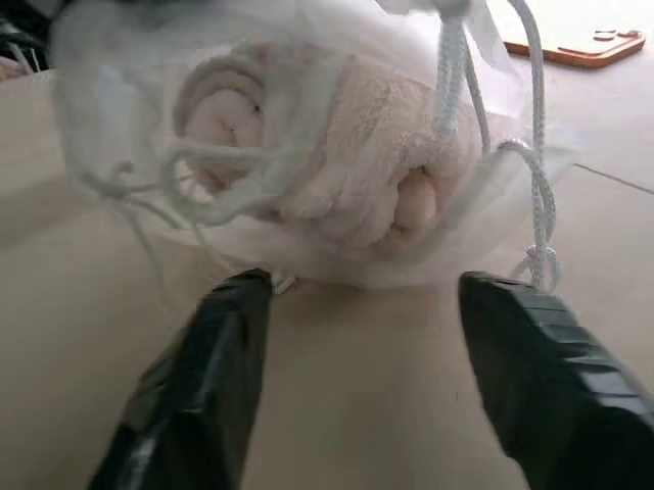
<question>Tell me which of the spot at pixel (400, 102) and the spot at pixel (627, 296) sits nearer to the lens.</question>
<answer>The spot at pixel (400, 102).</answer>
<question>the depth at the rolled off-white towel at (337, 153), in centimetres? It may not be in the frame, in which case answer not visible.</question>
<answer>10 cm.</answer>
